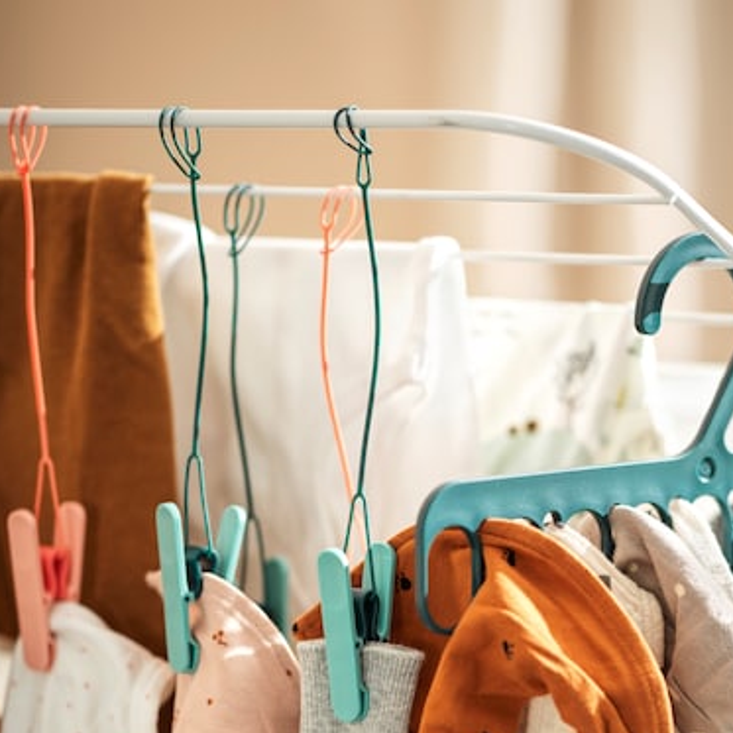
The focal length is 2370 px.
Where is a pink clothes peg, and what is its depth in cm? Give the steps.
Position in the image: (67, 515)
Edge pixels: (24, 107), (48, 669)
Size in pixels = √((48 − 24)² + (669 − 107)²) = 563 px
Physical size ≈ 22.4 cm
Distance = focal length × physical size ÷ size in pixels = 2370 × 22.4 ÷ 563 = 94.3 cm
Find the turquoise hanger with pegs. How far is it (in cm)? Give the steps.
Position in the image: (382, 561)
Edge pixels: (346, 107), (352, 720)
Size in pixels = √((352 − 346)² + (720 − 107)²) = 613 px
Physical size ≈ 21.8 cm
Distance = focal length × physical size ÷ size in pixels = 2370 × 21.8 ÷ 613 = 84.3 cm
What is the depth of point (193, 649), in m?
0.90
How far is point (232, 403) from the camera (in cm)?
104.7
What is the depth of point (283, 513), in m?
1.06
